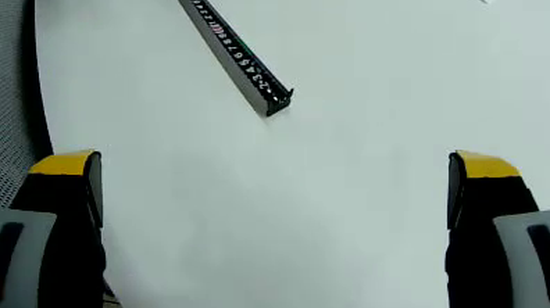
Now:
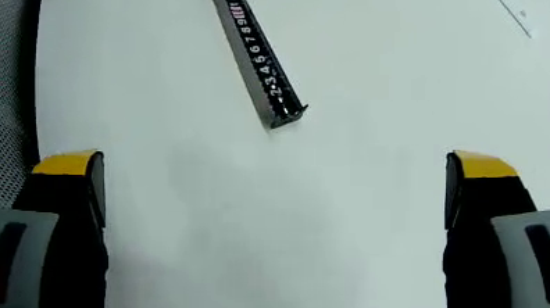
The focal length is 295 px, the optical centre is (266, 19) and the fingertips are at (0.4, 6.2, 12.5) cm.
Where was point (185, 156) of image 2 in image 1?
[181, 162]
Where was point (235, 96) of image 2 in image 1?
[225, 95]
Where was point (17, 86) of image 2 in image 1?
[26, 122]
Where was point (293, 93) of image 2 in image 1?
[279, 83]
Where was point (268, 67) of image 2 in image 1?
[253, 67]
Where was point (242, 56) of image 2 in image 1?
[228, 62]
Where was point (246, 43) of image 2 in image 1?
[230, 51]
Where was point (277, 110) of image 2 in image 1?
[268, 100]
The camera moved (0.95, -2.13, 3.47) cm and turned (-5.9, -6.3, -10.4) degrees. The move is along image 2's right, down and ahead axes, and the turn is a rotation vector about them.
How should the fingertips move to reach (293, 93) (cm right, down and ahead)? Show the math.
Match in image 1: (279, 83)
Lens distortion: small
Without the rotation = (279, 83) rotated by (5.9, 6.3, 10.4) degrees = (302, 57)
Shift in y = 57 - 93 = -36 px
Pixels from centre = 57 - 19 = 38 px
Depth = (focal length · move down - pixels from centre · move ahead) / shift = (295 · (-2.13) - 38 · 3.47) / (-36) = (-628.35 - 131.86) / (-36) = -760.21 / (-36) = 21.1 cm
Right of the camera = (x - centre x) · depth / focal length = (293 - 266) · 21.1 / 295 = 1.9 cm
Down from the camera = (y - centre y) · depth / focal length = (93 - 19) · 21.1 / 295 = 5.3 cm
From the fingertips = (right, down, depth) - fingertips = (1.9, 5.3, 21.1) - (0.4, 6.2, 12.5) = (1.5, -0.9, 8.6) cm
Between the fingers? no
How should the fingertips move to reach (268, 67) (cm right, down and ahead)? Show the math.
Match in image 1: (253, 67)
Lens distortion: small
Without the rotation = (253, 67) rotated by (5.9, 6.3, 10.4) degrees = (280, 36)
Shift in y = 36 - 67 = -31 px
Pixels from centre = 36 - 19 = 17 px
Depth = (focal length · move down - pixels from centre · move ahead) / shift = (295 · (-2.13) - 17 · 3.47) / (-31) = (-628.35 - 58.99) / (-31) = -687.34 / (-31) = 22.2 cm
Right of the camera = (x - centre x) · depth / focal length = (268 - 266) · 22.2 / 295 = 0.2 cm
Down from the camera = (y - centre y) · depth / focal length = (67 - 19) · 22.2 / 295 = 3.6 cm
From the fingertips = (right, down, depth) - fingertips = (0.2, 3.6, 22.2) - (0.4, 6.2, 12.5) = (-0.2, -2.6, 9.7) cm
Between the fingers? no
